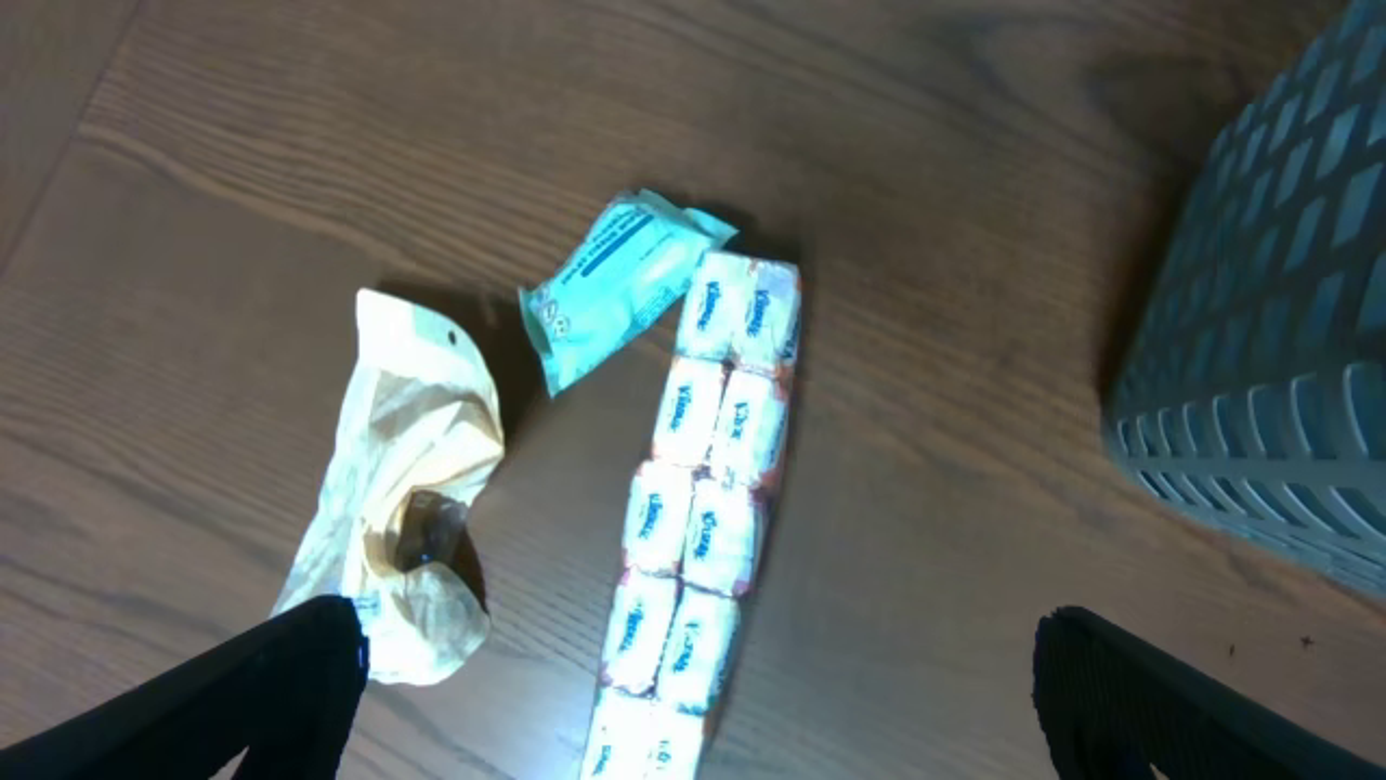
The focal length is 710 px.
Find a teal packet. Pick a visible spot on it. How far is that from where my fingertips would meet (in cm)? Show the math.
Where the fingertips would meet: pixel (690, 639), depth ≈ 9.5 cm
Teal packet: pixel (622, 278), depth ≈ 37.8 cm
Forward = object depth - fingertip depth = 37.8 - 9.5 = 28.3 cm
Right of the fingertips ≈ -3.9 cm
Down from the fingertips ≈ -9.4 cm
Straight-line distance = √(forward² + right² + down²) = √(28.3² + (-3.9)² + (-9.4)²) = 30.1 cm
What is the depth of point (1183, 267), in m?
0.341
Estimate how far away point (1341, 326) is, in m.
0.195
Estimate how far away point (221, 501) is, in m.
0.425
